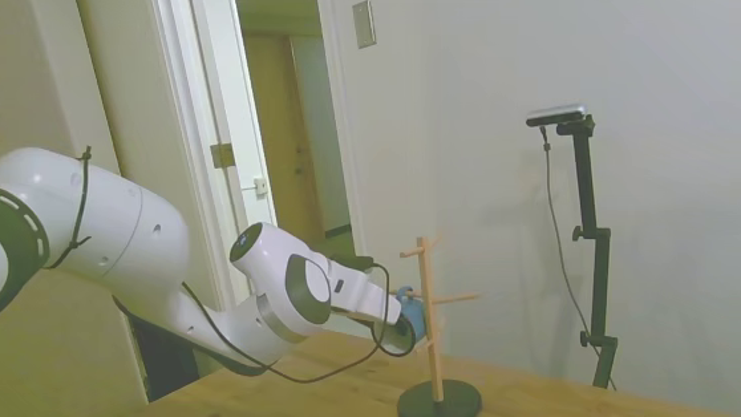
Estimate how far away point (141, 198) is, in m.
0.526
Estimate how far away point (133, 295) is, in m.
0.556
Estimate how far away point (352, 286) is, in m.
0.785
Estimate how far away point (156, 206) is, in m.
0.536
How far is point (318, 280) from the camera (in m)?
0.723
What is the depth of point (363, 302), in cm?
79.3
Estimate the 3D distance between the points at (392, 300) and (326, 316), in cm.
14.0
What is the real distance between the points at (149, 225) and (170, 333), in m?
0.187
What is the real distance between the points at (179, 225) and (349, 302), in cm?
29.0
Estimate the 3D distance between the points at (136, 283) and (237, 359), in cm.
21.6
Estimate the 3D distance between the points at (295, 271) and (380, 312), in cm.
16.3
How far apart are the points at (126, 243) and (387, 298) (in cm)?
40.1
